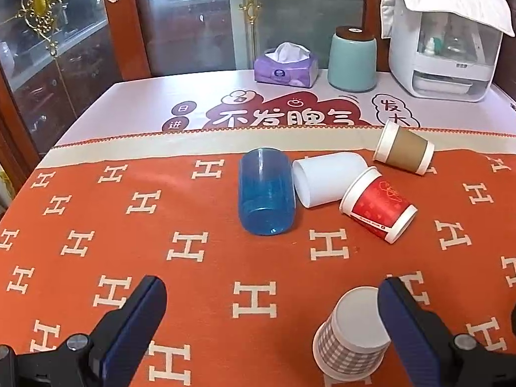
**Which direction, as seen by the camera, would carry the blue plastic cup seen at (265, 192) away from the red paper cup seen at (377, 204) rather than toward it: right or left?
(A) right
(B) left**
B

**If the red paper cup seen at (377, 204) were pushed a little toward the left edge of the frame, would it get farther from the centre?
(A) no
(B) yes**
A

**Does the teal canister fall short of being as far from the camera as the blue plastic cup seen at (265, 192)?
(A) yes
(B) no**
B

**Supposing the image were spun a quarter turn twice, would the grey checked paper cup seen at (351, 341) lie to the left or right of the blue plastic cup seen at (265, 192)?
(A) left
(B) right**
A

